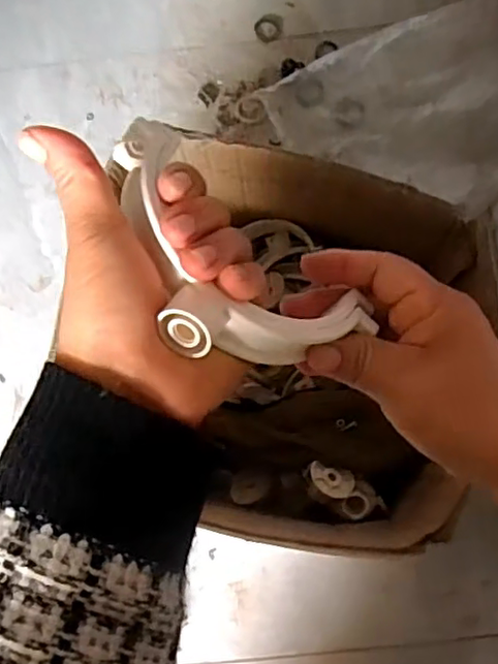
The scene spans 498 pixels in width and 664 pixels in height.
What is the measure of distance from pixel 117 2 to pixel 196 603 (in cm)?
84.3

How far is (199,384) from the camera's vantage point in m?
0.253

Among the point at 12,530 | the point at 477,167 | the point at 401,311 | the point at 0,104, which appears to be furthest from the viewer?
the point at 0,104

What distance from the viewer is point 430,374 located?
0.904 feet

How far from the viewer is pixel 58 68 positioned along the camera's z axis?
36.69 inches

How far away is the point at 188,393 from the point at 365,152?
678mm

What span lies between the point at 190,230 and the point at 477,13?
0.767 m

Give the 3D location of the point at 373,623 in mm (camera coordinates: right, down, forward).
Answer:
(142, 332, 725)

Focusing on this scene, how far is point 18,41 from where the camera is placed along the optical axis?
0.945 m

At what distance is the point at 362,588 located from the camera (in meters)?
0.732

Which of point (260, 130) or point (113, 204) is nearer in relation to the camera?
point (113, 204)

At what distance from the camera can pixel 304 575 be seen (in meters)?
0.743

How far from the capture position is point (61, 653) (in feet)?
0.731

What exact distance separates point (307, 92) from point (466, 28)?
22.1 cm

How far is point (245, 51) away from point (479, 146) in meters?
0.361

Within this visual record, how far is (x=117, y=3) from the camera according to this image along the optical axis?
3.111ft

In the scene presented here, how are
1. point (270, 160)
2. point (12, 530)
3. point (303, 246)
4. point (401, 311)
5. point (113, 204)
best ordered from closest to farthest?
point (12, 530) → point (113, 204) → point (401, 311) → point (270, 160) → point (303, 246)

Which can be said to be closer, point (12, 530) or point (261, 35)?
point (12, 530)

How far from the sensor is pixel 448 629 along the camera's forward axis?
728 mm

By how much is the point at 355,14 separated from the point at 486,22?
0.647 ft

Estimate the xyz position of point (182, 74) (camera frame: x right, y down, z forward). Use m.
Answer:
(-0.096, -0.371, 0.918)

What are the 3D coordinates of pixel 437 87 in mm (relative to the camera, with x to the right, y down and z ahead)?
(248, -323, 838)
